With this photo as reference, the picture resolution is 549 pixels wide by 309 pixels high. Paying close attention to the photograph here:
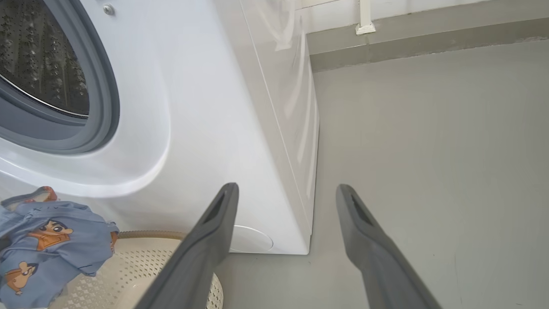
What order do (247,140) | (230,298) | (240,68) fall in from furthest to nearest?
(230,298) > (247,140) > (240,68)

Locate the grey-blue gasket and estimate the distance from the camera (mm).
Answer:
(102,100), 269 mm

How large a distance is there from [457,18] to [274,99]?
0.899 m

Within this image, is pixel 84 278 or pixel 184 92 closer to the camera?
pixel 184 92

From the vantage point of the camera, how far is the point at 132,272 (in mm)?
495

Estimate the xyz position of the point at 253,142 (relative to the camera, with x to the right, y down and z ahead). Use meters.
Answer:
(-0.021, -0.013, 0.258)

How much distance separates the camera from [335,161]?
59.3cm

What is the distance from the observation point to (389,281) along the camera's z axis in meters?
0.065

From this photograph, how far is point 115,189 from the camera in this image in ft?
1.275

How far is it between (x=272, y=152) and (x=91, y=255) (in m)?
0.256

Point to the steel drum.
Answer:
[23,61]

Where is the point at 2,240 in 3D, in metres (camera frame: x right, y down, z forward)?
(-0.295, 0.094, 0.262)

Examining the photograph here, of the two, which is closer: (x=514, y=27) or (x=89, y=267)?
(x=89, y=267)

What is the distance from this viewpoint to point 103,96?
265mm

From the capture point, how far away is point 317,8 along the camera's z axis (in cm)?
91.6

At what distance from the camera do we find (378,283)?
0.069m

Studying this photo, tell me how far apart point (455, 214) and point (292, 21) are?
0.434 meters

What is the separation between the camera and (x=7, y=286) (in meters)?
0.255

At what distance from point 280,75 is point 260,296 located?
1.176 ft
